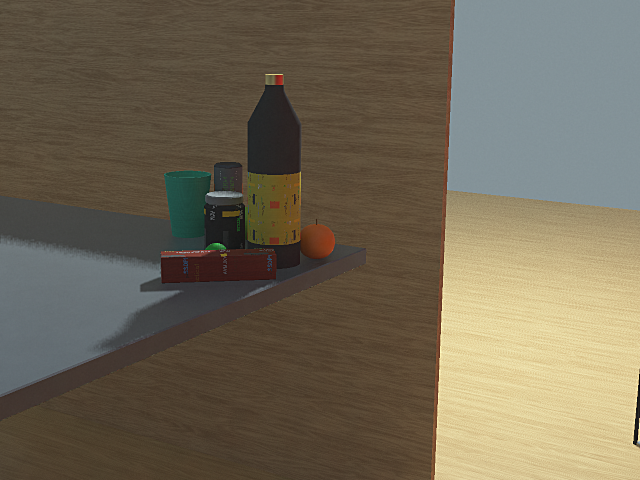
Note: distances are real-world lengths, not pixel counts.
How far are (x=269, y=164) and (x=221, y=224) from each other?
152mm

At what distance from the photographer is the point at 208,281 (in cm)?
152.4

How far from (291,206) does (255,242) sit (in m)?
0.084

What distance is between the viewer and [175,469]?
238.2 cm

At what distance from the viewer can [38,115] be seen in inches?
100.43

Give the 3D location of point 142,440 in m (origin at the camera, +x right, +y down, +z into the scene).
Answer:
(-0.458, 0.517, 2.542)

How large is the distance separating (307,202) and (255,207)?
1.935ft

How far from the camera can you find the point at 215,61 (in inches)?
88.04

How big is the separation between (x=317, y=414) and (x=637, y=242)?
10.208 ft

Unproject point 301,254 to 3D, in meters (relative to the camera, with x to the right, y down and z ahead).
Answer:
(-0.032, 0.025, 1.709)

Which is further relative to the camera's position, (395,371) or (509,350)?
(509,350)

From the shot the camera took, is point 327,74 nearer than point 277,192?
No

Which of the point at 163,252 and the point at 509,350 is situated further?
the point at 509,350

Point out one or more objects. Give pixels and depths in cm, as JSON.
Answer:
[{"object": "cup", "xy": [187, 201], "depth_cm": 180.1}, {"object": "bottle", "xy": [274, 175], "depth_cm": 157.4}]

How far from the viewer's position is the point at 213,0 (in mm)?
2209

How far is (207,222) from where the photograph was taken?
5.469 ft

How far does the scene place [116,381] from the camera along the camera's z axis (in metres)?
2.583

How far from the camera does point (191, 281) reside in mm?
1519
